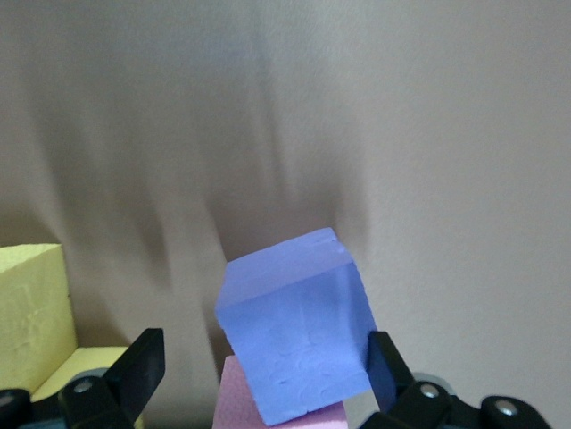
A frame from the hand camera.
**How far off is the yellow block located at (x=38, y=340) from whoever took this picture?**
Maybe 16.5 cm.

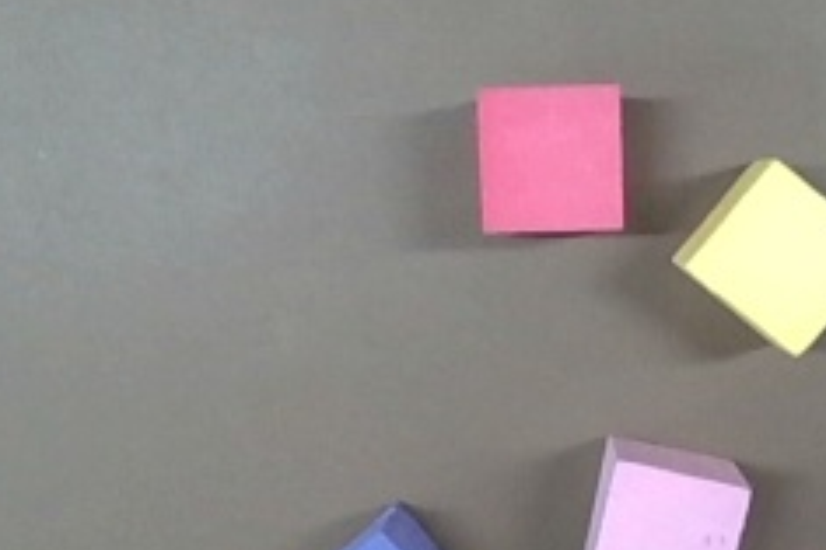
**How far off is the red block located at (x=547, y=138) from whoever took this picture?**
Maybe 56.5 cm.

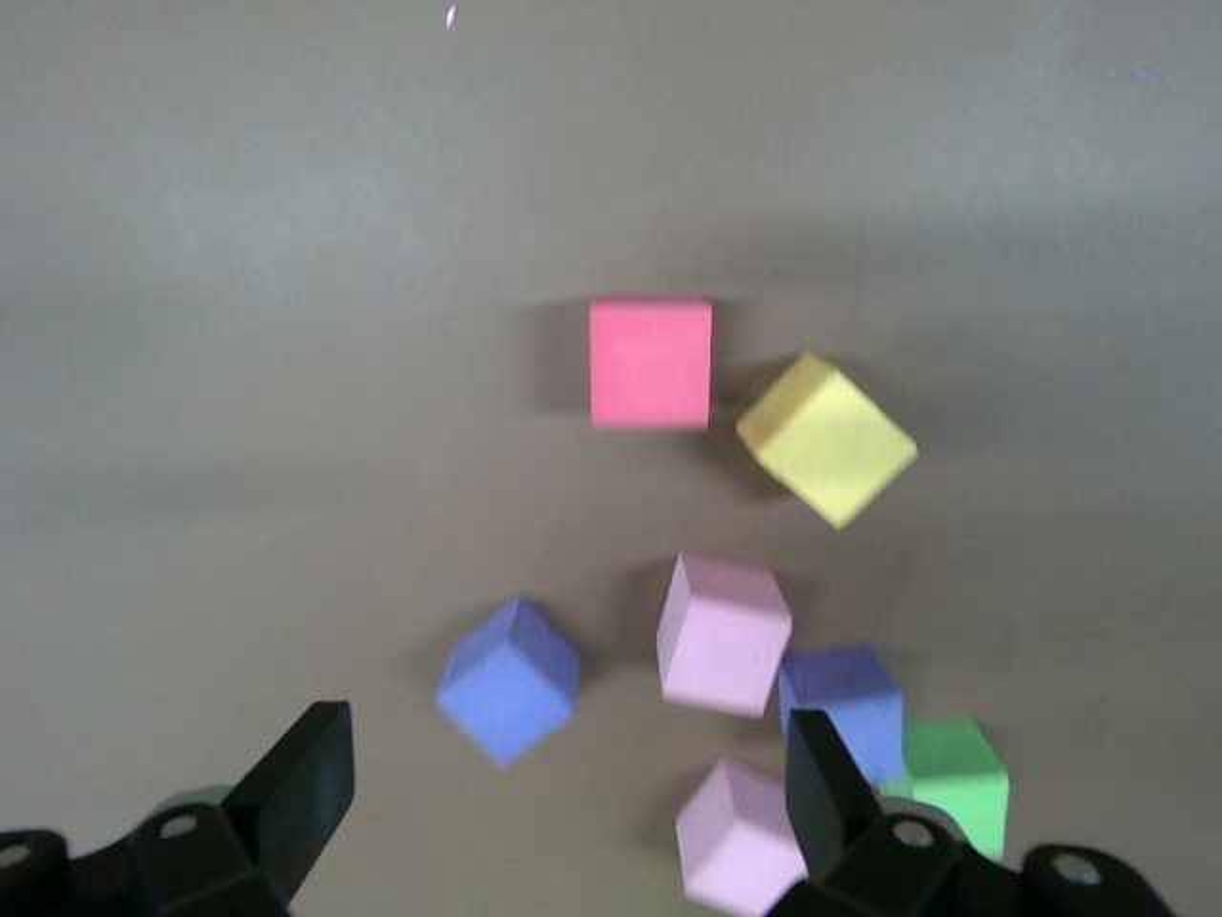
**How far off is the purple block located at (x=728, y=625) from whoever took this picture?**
Maybe 41.3 cm.

